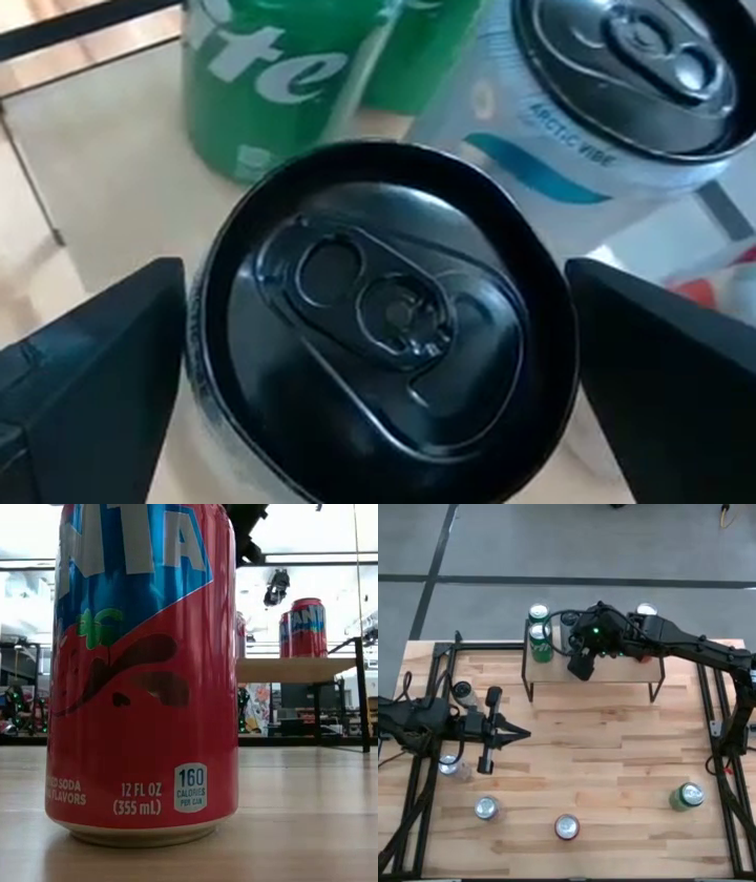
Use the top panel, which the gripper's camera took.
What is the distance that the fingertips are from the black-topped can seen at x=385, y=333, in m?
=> 0.019 metres.
